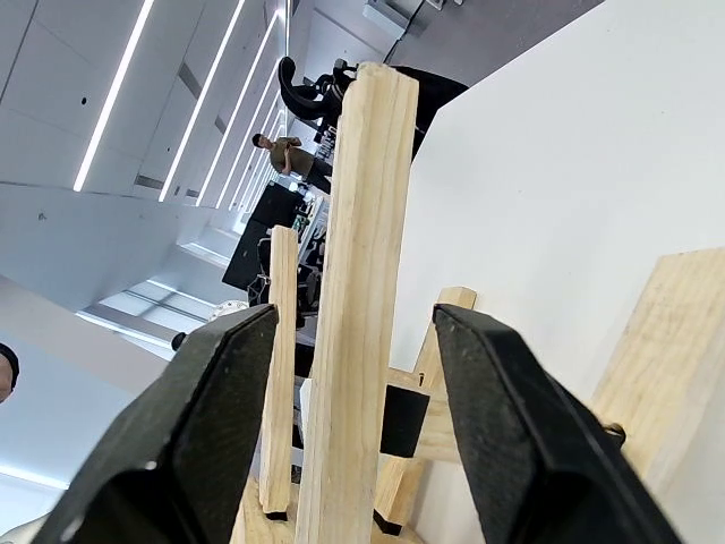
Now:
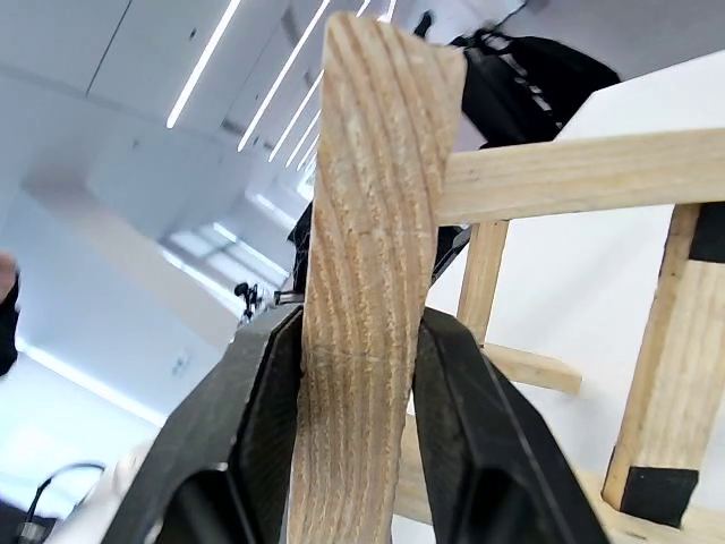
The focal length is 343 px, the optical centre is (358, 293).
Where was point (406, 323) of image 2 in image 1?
moved
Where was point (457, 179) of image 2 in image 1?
moved
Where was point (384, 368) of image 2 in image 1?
moved
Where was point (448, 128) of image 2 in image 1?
moved
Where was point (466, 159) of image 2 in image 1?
moved
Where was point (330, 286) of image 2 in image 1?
moved
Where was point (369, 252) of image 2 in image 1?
moved
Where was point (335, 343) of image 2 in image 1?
moved
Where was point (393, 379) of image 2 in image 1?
moved
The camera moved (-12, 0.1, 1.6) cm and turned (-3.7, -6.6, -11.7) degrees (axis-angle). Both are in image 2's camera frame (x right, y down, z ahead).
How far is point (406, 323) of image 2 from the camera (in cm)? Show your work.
Match in image 1: it moved, so can't triangulate
Depth ~ 8.2 cm
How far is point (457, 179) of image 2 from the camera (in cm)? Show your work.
Match in image 1: it moved, so can't triangulate
Depth ~ 8.4 cm
